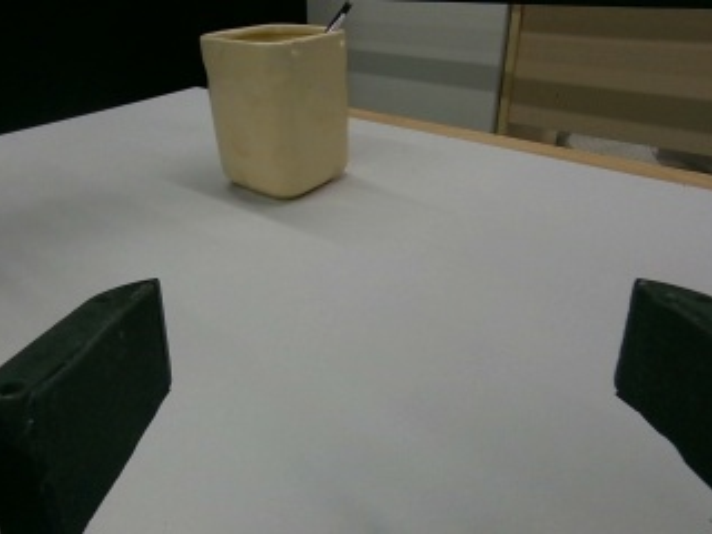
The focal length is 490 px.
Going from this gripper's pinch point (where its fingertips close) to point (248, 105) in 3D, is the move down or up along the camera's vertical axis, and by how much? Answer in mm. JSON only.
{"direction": "up", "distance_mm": 114}

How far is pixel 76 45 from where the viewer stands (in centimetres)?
93.5

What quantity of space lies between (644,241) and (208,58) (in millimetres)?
307

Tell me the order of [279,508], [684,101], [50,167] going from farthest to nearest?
[684,101] > [50,167] > [279,508]

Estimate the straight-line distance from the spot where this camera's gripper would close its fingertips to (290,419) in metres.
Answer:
0.100

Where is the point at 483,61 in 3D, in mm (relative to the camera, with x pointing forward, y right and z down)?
(1440, 380, -613)

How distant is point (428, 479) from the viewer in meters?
0.167

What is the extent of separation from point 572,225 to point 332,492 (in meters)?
0.240

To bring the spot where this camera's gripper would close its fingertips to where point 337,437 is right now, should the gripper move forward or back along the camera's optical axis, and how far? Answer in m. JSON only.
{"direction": "forward", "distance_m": 0.070}

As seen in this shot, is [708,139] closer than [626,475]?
No

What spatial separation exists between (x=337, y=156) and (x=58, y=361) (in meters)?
0.327

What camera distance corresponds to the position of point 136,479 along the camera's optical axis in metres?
0.169

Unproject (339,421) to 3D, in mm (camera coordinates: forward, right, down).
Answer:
(189, -7, 60)

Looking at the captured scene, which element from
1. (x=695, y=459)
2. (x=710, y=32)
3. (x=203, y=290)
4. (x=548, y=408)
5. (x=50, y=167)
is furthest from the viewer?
(x=710, y=32)

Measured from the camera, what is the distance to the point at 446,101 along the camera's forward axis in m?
1.580

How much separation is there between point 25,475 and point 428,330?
0.628ft

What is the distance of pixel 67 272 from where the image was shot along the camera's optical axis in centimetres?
28.4

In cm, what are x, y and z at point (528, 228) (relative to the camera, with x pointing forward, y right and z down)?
(31.7, 11.2, -2.5)

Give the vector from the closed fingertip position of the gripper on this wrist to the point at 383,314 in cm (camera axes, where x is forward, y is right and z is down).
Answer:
(13.2, 0.7, 1.8)

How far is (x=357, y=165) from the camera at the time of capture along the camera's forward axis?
418 mm

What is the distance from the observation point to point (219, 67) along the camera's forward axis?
32.3 centimetres

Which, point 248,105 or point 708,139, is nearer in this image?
point 248,105

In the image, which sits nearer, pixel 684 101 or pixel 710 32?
pixel 710 32

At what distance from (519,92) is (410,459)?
1486mm

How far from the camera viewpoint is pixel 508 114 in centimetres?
150.8

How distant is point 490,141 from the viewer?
1.698 ft

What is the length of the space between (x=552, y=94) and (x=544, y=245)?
1284mm
